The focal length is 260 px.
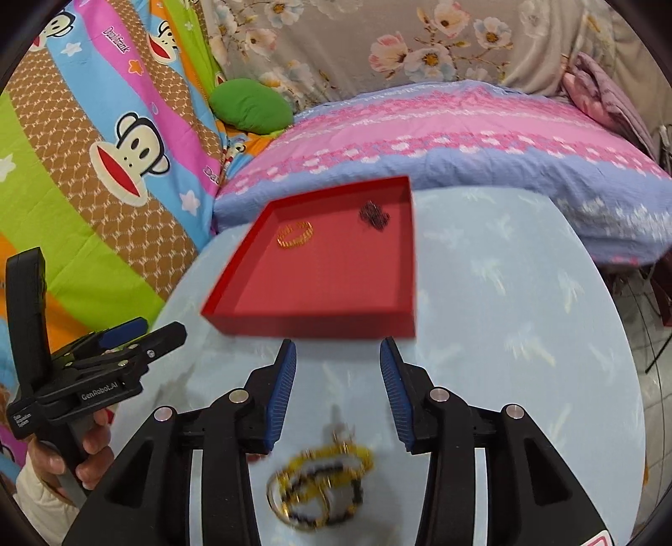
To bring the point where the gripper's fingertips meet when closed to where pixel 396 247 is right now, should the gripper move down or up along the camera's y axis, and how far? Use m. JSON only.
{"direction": "up", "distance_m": 0.081}

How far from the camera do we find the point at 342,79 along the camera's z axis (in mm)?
890

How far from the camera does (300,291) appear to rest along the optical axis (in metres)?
0.321

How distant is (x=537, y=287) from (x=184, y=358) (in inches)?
17.48

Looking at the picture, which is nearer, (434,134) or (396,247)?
(396,247)

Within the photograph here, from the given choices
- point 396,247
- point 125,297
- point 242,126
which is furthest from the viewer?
point 242,126

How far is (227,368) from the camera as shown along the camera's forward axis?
275 mm

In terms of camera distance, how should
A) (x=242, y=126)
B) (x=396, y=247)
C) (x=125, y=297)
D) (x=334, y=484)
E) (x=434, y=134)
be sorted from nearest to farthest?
(x=334, y=484), (x=396, y=247), (x=125, y=297), (x=434, y=134), (x=242, y=126)

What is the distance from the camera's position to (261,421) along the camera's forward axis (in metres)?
0.069

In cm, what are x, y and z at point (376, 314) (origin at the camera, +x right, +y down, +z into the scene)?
(3.1, 2.6, 20.7)

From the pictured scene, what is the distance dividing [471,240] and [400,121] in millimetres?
500

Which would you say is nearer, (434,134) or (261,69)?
(434,134)

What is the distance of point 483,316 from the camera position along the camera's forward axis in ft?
0.720

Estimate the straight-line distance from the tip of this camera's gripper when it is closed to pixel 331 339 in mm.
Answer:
130

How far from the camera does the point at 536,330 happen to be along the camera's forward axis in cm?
18.7

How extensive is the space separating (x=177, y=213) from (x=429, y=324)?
509 mm

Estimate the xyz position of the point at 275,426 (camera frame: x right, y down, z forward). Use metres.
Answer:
(-0.020, 0.046, 0.073)

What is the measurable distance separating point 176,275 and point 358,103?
3.024 feet

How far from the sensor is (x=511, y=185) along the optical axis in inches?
13.86

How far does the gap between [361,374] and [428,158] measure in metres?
0.372

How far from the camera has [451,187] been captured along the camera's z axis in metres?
0.375

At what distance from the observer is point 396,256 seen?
31.0 cm

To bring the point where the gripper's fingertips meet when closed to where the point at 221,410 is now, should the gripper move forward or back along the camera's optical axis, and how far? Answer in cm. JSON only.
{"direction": "back", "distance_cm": 6.1}

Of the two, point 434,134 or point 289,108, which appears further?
point 289,108

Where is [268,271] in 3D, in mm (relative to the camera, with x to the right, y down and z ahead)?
(-100, -16, 370)

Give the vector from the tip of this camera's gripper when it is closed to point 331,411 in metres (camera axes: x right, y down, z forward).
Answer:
(-0.006, 0.076, 0.079)

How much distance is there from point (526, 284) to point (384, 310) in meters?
0.165
